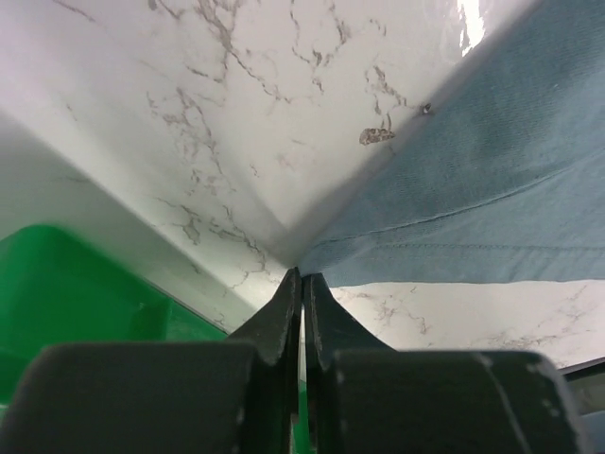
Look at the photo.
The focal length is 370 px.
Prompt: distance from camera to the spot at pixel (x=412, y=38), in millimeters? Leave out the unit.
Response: 93

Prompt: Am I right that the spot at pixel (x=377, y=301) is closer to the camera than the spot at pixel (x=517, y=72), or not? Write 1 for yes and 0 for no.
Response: 0

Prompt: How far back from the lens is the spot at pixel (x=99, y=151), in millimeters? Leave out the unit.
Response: 106

